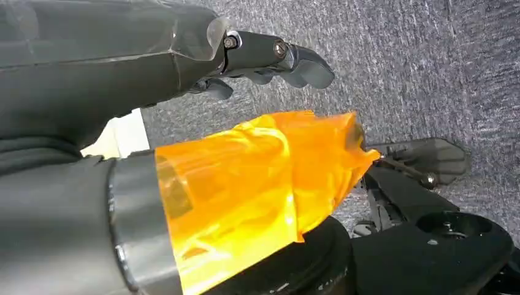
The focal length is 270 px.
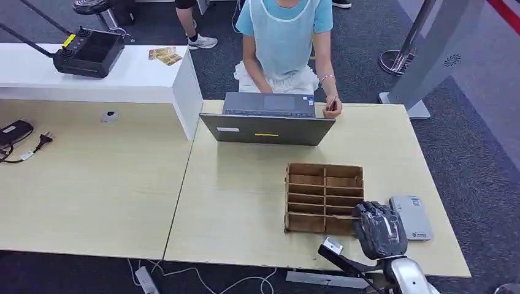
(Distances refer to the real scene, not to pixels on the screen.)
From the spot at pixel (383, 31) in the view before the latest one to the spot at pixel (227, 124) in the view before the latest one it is 49.1 cm.
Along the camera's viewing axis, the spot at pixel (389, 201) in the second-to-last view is 33.7 cm out.
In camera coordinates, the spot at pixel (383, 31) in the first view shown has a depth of 55.9 cm.
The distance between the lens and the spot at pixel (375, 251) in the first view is 20.6 cm.
